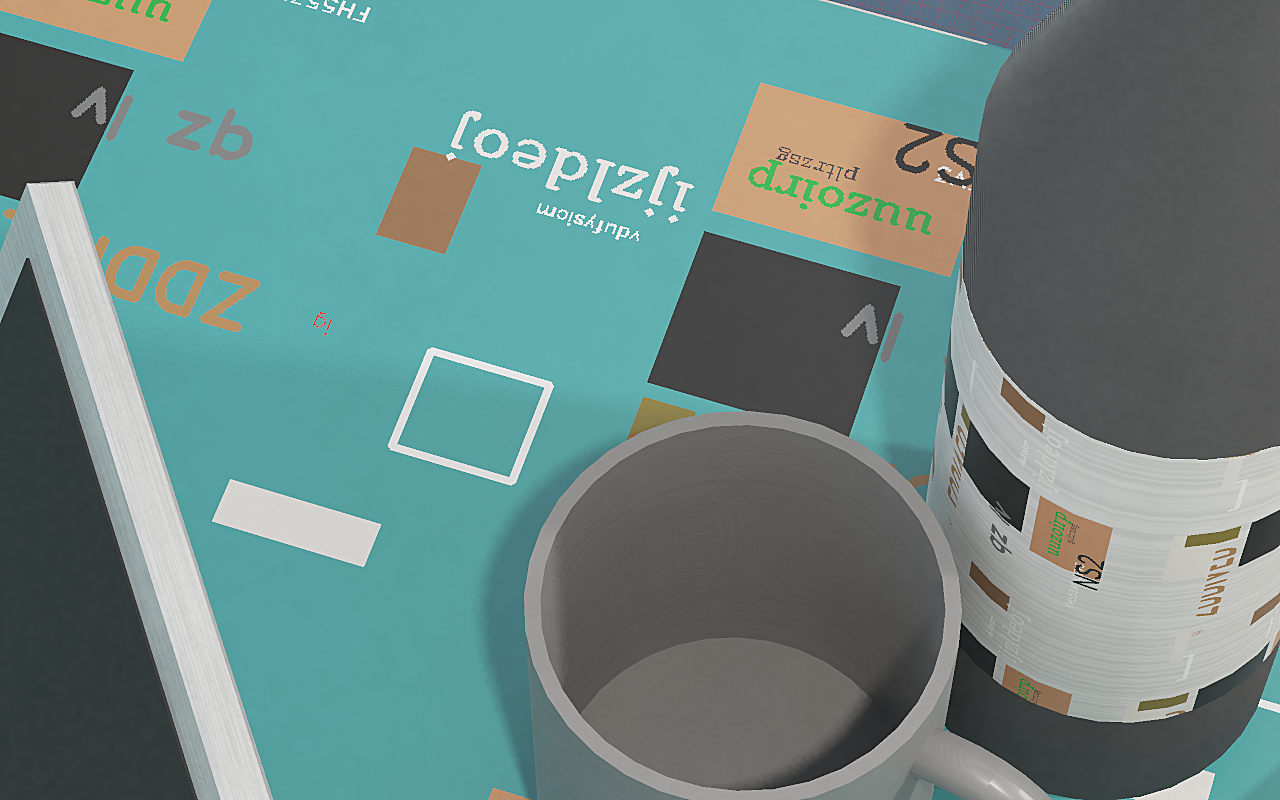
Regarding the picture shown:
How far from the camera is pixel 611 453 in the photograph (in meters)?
0.680

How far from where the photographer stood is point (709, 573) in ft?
2.419

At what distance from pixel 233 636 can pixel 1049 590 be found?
0.616ft

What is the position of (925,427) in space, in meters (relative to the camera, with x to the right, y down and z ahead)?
(0.062, 0.006, 0.793)

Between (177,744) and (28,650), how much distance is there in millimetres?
65

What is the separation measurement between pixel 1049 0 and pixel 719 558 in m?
1.257

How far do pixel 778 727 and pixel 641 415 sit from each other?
3.19 inches

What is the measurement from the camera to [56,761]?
595mm

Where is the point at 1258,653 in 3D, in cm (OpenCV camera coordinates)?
(12.1, 4.9, 71.2)

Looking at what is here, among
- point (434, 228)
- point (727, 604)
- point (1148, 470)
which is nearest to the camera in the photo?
point (1148, 470)

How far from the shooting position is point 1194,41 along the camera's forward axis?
0.555m

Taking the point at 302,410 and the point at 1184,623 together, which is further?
the point at 302,410

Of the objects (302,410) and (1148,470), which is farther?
(302,410)

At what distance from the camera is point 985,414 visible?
64.6 cm

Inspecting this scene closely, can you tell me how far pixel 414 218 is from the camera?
2.688 feet

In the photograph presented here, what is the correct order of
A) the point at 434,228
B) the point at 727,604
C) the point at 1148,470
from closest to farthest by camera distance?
the point at 1148,470 < the point at 727,604 < the point at 434,228

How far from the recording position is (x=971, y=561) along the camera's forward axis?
2.270ft

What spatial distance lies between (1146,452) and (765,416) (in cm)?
9.0

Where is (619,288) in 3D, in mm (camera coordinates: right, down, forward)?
(-5, -25, 810)

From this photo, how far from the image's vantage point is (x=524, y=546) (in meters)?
0.780

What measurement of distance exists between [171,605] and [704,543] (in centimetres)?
19.4

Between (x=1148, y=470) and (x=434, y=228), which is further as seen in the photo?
(x=434, y=228)

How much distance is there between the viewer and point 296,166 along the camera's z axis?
0.826 meters
